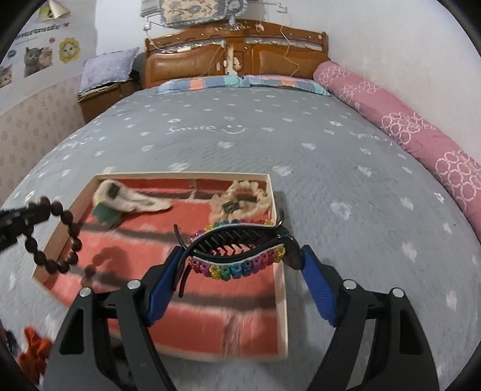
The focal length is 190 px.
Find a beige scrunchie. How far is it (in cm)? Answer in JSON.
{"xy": [249, 209], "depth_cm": 23.5}
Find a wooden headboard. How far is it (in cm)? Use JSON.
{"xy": [211, 49], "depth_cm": 125.8}
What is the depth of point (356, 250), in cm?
20.6
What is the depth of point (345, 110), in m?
0.813
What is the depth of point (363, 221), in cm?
24.3
